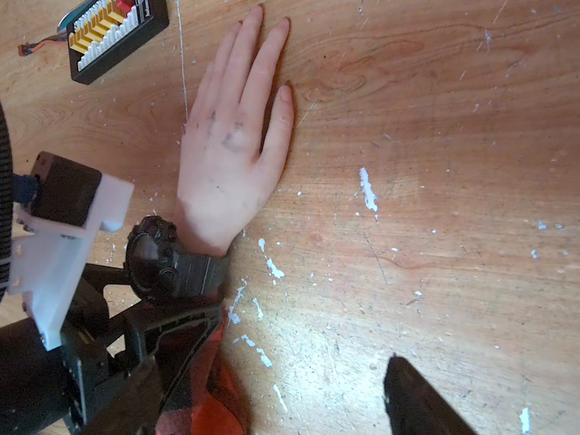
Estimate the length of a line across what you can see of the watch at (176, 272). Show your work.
True span ~ 7.2 cm
Edges: (127, 243), (214, 296)
Span in pixels = sqrt((214 - 127)**2 + (296 - 243)**2) = 102 px
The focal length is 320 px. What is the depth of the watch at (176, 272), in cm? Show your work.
Depth = focal length * true span / span in pixels = 320 * 7.2 / 102 = 22.6 cm
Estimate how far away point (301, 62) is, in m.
0.239
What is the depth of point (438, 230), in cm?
18.9
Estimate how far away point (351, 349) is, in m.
0.212
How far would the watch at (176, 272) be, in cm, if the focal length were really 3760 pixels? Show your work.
Depth = focal length * true span / span in pixels = 3760 * 7.2 / 102 = 265.4 cm
